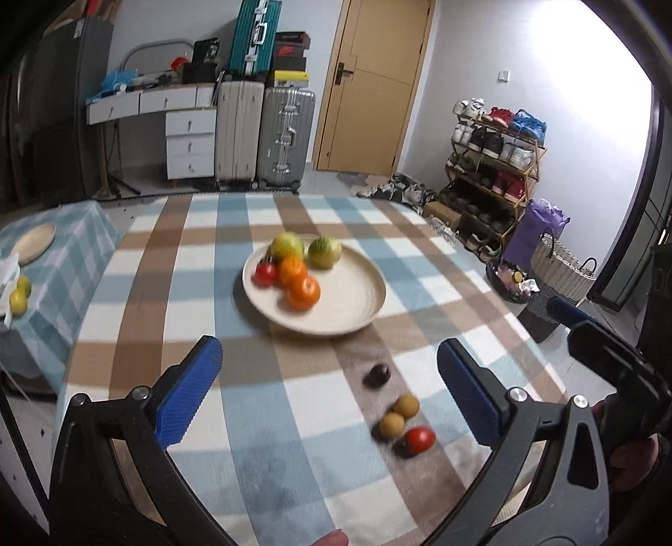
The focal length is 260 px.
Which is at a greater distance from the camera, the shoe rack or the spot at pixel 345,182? Probably the spot at pixel 345,182.
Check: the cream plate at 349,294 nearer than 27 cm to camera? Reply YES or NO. NO
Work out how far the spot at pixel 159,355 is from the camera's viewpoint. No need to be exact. That's 23 cm.
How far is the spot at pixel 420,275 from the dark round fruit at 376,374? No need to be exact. The distance is about 25 cm.
